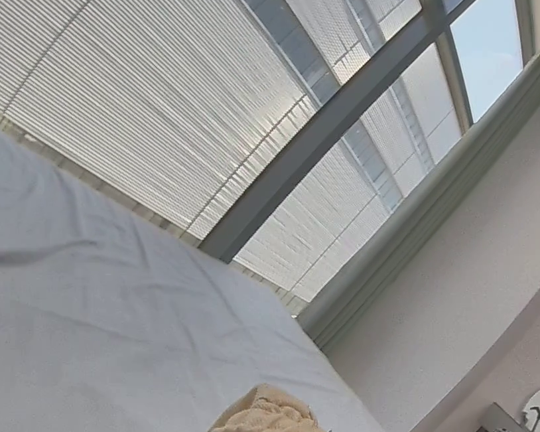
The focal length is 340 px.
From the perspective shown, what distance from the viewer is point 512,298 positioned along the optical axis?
5.477 feet

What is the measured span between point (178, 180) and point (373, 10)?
1.169m

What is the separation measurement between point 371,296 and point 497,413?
3.793 ft

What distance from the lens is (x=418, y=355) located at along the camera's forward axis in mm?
1810

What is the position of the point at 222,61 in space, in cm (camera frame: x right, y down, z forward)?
(-18.4, -58.0, 125.7)

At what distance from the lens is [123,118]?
3.824ft

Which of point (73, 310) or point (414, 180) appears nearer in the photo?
point (73, 310)

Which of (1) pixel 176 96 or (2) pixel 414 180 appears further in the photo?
(2) pixel 414 180

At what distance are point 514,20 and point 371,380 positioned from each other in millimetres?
2610

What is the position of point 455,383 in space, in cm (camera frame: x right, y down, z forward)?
(104.0, 93.2, 162.0)

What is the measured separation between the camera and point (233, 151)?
1.461 m

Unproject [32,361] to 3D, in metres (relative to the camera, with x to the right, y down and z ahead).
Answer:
(-0.311, 0.175, 0.373)

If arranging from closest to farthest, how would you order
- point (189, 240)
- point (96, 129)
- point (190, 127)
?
1. point (96, 129)
2. point (190, 127)
3. point (189, 240)

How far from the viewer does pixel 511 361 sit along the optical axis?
2038 millimetres

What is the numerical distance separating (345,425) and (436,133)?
1795 mm

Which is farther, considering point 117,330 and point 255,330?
point 255,330

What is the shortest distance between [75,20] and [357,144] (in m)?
1.338

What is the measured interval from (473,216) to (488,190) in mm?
225

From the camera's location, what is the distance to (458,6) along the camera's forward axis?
1487mm

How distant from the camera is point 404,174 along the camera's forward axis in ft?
6.569

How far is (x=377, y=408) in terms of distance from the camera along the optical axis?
1.767 metres

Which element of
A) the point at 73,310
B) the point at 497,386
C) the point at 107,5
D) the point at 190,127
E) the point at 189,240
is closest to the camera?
the point at 73,310

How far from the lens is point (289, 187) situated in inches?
60.30
